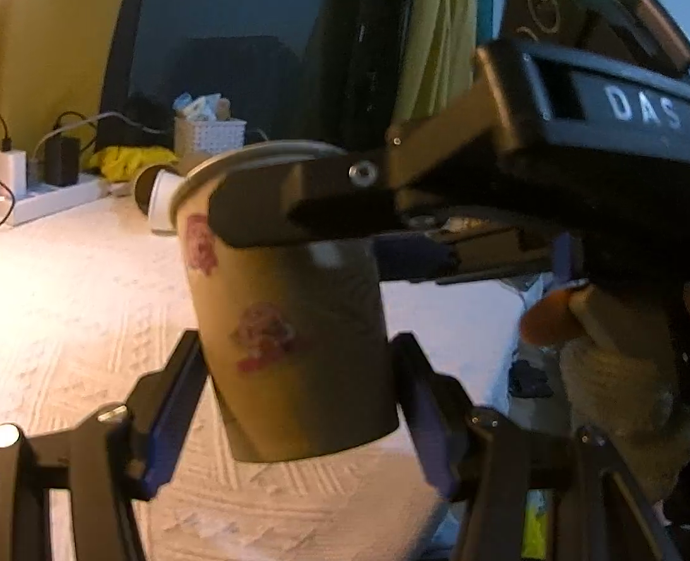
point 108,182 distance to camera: 469 millimeters
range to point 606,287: 88 millimeters
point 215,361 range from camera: 101 millimeters
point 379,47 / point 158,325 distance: 1146 millimeters
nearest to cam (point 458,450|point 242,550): Point 458,450
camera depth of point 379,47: 1069 millimeters
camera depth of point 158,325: 257 millimeters
